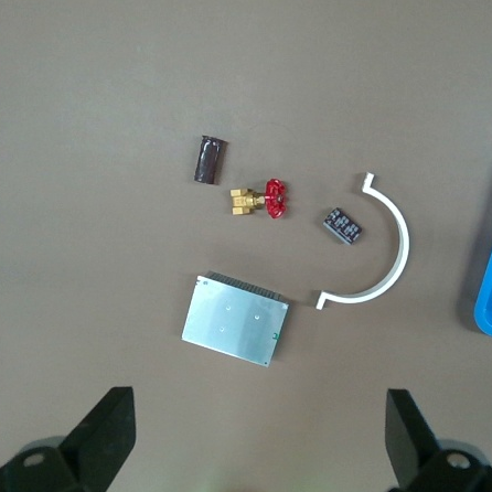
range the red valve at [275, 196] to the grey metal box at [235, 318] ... 17.6 cm
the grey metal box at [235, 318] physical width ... 12.8 cm
